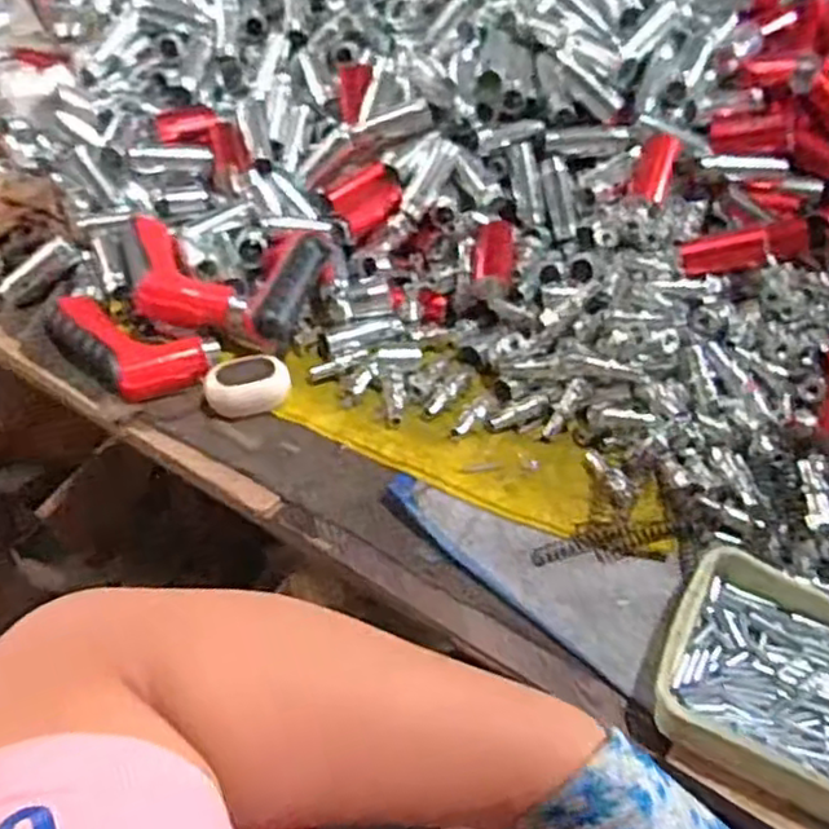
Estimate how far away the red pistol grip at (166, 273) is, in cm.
66.9
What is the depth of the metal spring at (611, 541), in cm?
58.9
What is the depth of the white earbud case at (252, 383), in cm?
63.7
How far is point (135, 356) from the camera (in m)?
0.641
